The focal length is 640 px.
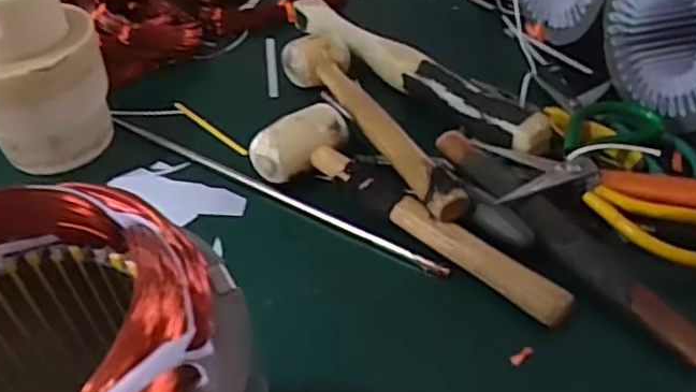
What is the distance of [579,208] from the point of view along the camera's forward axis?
0.45 m

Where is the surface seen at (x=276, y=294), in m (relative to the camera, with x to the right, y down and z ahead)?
(-0.049, 0.067, 0.437)

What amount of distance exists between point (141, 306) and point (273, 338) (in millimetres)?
235

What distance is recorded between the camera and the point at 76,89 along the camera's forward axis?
0.50 meters

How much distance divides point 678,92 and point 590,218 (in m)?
0.16

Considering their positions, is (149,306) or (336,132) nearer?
(149,306)

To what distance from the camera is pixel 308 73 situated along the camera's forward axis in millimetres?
585

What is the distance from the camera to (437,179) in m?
0.43

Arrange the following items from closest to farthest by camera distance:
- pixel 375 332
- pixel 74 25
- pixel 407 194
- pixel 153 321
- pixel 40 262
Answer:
pixel 153 321, pixel 40 262, pixel 375 332, pixel 407 194, pixel 74 25

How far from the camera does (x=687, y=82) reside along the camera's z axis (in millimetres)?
505

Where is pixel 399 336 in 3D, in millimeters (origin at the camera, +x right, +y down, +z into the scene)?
(32, 89, 409)

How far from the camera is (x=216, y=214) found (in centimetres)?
48.7

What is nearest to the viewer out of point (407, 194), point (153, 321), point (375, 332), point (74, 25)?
point (153, 321)

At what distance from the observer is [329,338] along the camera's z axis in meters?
0.42

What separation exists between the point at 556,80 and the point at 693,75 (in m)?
0.13

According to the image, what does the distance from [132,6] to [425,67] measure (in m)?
0.36

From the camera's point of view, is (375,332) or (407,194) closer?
(375,332)

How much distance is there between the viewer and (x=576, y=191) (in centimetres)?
45.2

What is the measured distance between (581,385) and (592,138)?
211 mm

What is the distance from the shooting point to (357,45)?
0.61 meters

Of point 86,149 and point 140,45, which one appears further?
point 140,45

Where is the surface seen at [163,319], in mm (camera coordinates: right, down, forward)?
(-57, 38, 198)

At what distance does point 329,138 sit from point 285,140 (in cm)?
3.7
